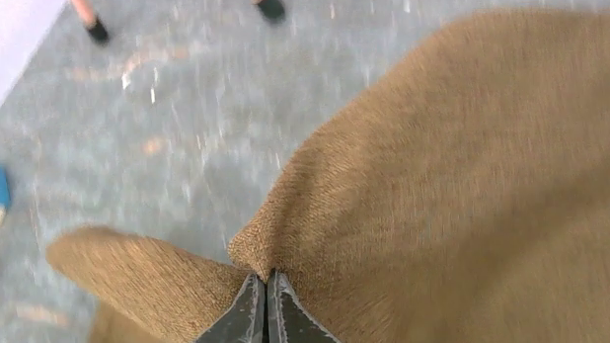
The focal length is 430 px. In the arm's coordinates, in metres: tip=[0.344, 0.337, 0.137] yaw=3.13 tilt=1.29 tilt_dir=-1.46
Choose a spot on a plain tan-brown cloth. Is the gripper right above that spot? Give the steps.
Plain tan-brown cloth: at (470, 222)
Going straight down, the gripper lands at: (267, 281)
Gap right in the picture ~ 0.073 m
Gap up in the picture ~ 0.041 m
Picture right, in the arm's axes = (cos(yaw), sin(yaw)) = (cos(3.13), sin(3.13)) = (-1.000, 0.012)
Picture up, in the arm's axes = (-sin(yaw), cos(yaw)) = (-0.012, -1.000)
Move = gap right * picture right + gap up * picture up = 0.073 * (-1.000, 0.012) + 0.041 * (-0.012, -1.000) = (-0.073, -0.040) m
New position = tip + move = (0.344, 0.337) + (-0.073, -0.040) = (0.271, 0.297) m
Length of the move = sqrt((-0.073)**2 + (-0.040)**2) = 0.083 m
Lined up (within 0.02 m)? 0.083 >= 0.02, so no
